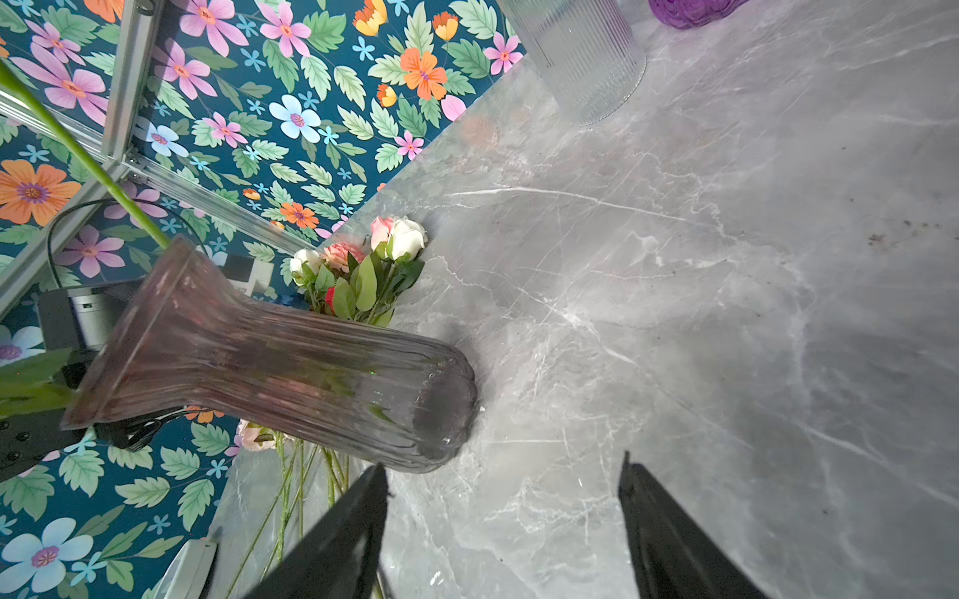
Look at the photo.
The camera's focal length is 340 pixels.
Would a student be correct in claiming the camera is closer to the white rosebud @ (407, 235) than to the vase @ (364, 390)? No.
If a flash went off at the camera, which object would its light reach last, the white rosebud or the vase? The white rosebud.
